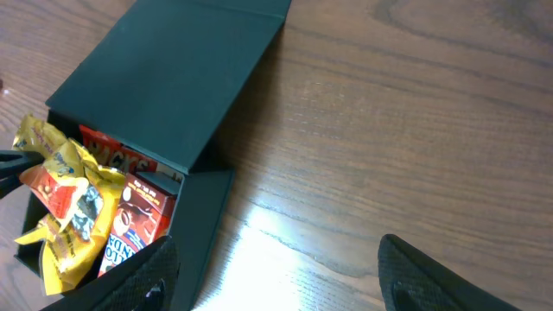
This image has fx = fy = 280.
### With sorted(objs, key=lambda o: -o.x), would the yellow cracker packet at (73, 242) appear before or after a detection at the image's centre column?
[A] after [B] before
A

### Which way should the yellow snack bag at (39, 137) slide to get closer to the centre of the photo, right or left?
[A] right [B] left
A

